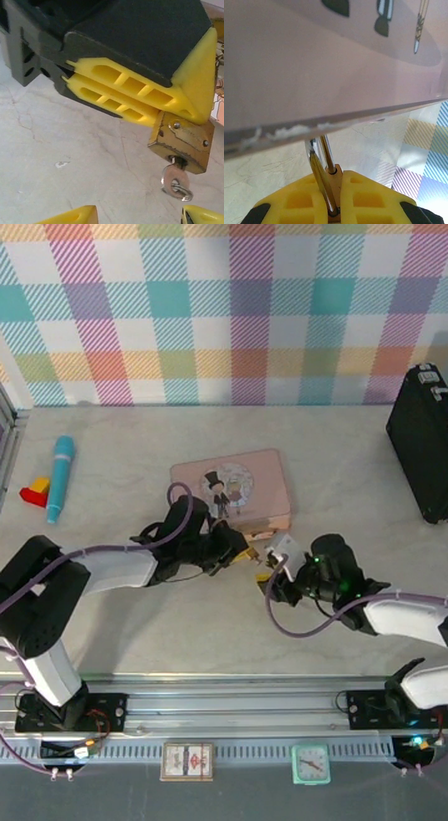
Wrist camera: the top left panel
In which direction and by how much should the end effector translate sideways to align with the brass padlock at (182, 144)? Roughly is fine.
right: 19 millimetres
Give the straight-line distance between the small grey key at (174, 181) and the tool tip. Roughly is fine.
22 millimetres
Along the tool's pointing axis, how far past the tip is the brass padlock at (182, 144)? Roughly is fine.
20 millimetres
